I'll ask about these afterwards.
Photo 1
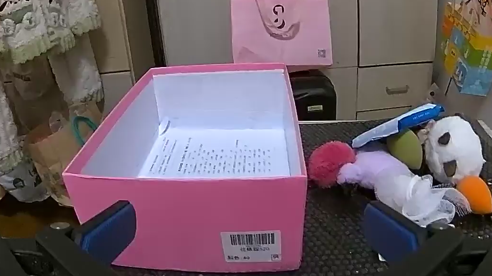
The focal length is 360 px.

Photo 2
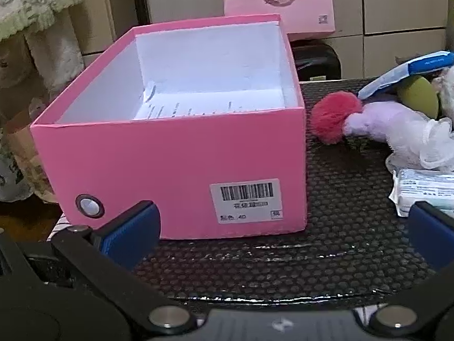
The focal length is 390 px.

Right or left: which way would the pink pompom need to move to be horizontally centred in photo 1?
Left.
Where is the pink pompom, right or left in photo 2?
Right.
